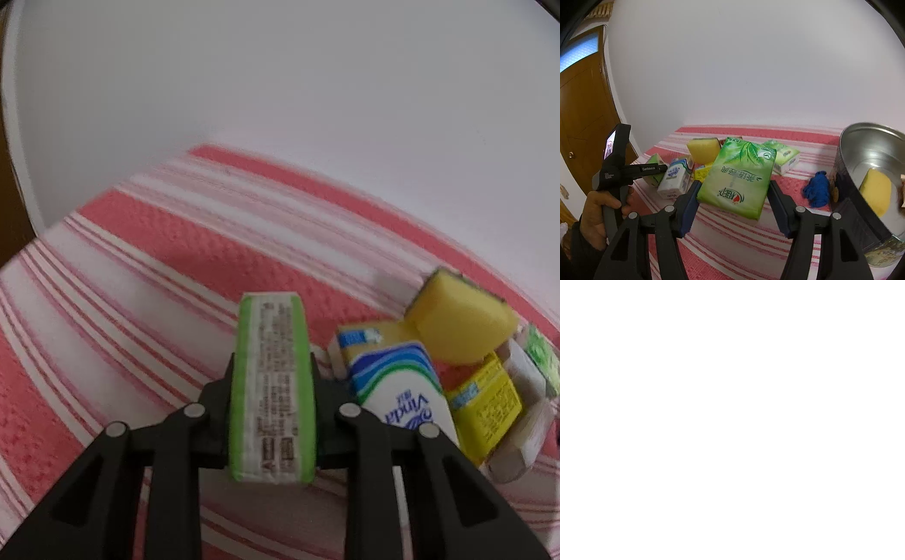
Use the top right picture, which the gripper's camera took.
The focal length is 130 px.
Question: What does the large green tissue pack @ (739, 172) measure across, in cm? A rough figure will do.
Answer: approximately 5 centimetres

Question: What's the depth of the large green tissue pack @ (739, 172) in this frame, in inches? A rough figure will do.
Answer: approximately 4 inches

